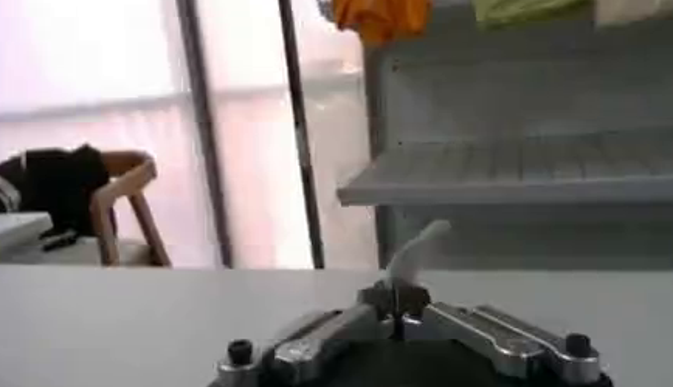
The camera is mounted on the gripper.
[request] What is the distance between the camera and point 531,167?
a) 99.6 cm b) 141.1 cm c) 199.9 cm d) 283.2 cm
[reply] a
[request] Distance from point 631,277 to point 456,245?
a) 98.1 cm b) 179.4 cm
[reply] a
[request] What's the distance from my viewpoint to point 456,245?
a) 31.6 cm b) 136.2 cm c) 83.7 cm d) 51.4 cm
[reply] b
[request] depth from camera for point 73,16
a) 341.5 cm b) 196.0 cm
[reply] b
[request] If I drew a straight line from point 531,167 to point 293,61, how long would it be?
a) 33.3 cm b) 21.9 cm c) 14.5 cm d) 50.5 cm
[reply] d
